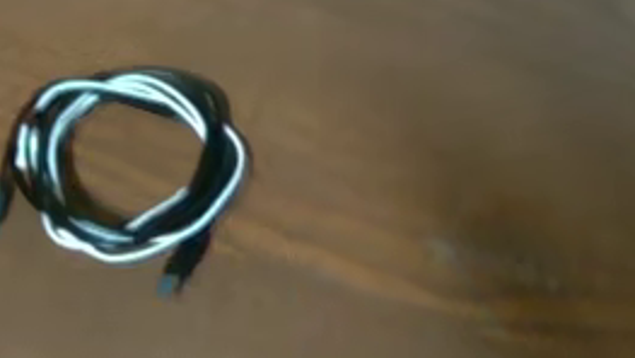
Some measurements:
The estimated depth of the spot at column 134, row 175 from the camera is 48.6 centimeters.
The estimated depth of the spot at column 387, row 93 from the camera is 52.5 centimeters.
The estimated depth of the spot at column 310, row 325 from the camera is 45.4 centimeters.
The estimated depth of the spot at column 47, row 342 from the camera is 43.8 centimeters.
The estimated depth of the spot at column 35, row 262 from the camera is 45.7 centimeters.
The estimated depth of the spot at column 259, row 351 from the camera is 44.5 centimeters.
